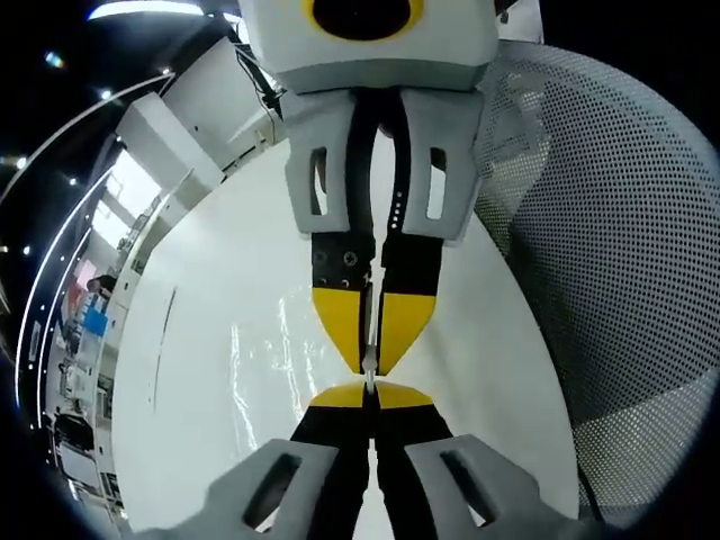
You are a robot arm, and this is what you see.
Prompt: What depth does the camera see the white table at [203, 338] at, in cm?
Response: approx. 28.7 centimeters

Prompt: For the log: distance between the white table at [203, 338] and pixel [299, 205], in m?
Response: approx. 0.317 meters

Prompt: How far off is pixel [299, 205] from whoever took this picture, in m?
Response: approx. 0.095 meters

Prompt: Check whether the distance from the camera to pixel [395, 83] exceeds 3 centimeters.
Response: yes

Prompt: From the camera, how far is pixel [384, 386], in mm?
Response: approx. 98 millimeters

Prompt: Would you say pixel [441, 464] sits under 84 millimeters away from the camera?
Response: yes

